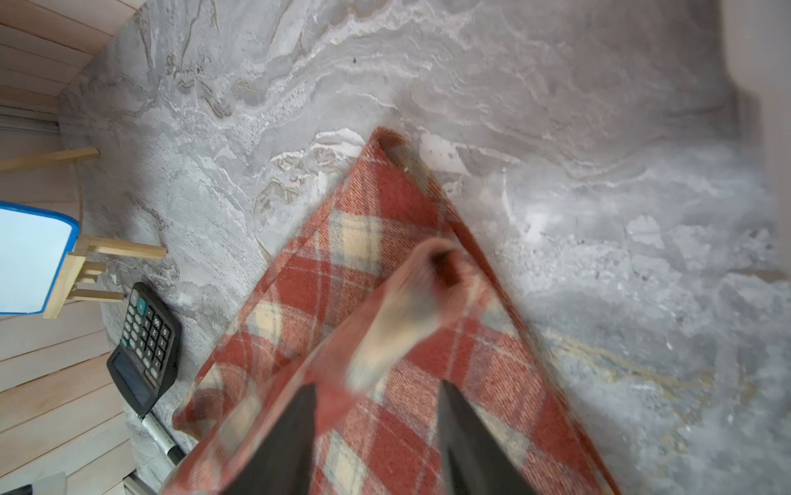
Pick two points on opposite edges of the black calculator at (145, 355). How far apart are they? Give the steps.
Actual size ≈ 15.3 cm
Edges: (130, 406), (163, 301)
Apparent size = sqrt((163 - 130)^2 + (406 - 301)^2) = 110 px
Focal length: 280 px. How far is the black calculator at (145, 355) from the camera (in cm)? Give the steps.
Distance = focal length * actual size / apparent size = 280 * 15.3 / 110 = 38.9 cm
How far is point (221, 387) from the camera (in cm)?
29.8
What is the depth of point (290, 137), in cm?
23.4
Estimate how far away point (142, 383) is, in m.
0.392
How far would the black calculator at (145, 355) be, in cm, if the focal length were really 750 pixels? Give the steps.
Distance = focal length * actual size / apparent size = 750 * 15.3 / 110 = 104.3 cm
